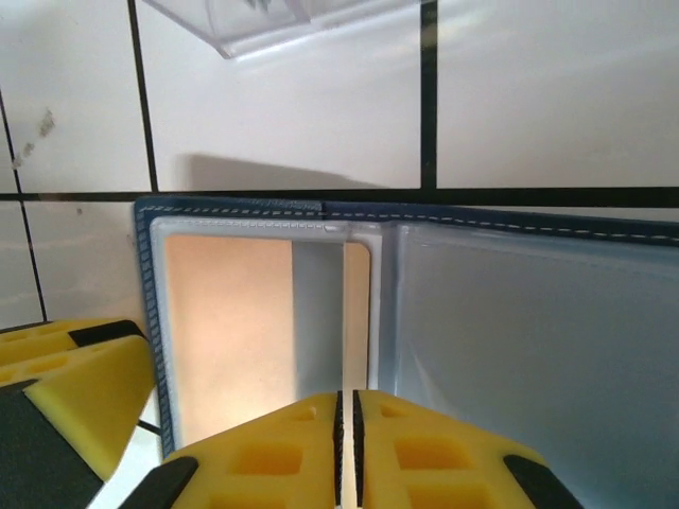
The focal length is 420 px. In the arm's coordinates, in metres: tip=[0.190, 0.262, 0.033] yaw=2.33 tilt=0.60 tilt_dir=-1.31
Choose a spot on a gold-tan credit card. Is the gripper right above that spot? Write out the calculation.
Gold-tan credit card: at (224, 329)
Where the gripper would land: (378, 384)
Error right in the picture ≈ -0.038 m
Error up in the picture ≈ 0.014 m
Picture right, in the arm's axes = (cos(yaw), sin(yaw)) = (cos(2.33), sin(2.33)) = (-0.688, 0.725)
Picture up, in the arm's axes = (-sin(yaw), cos(yaw)) = (-0.725, -0.688)
Move = error right × picture right + error up × picture up = -0.038 × (-0.688, 0.725) + 0.014 × (-0.725, -0.688) = (0.016, -0.037) m
New position = tip + move = (0.190, 0.262) + (0.016, -0.037) = (0.206, 0.225) m
Length of the move = √(0.016² + (-0.037)²) = 0.040 m
Lined up (within 0.02 m)? 0.040 ≥ 0.02, so no
